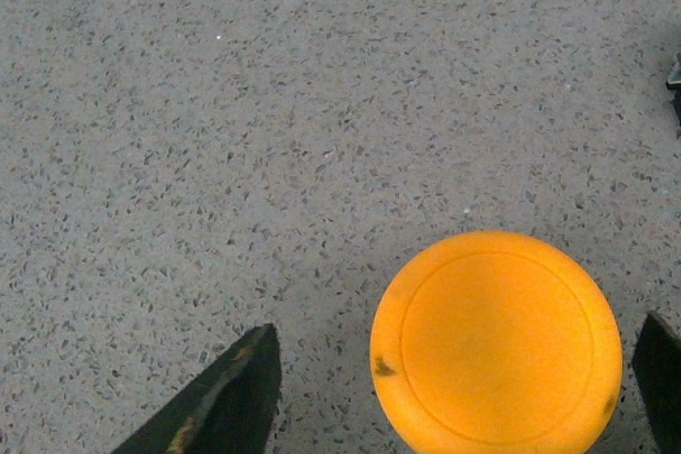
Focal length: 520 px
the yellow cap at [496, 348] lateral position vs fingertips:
0.005m to the right.
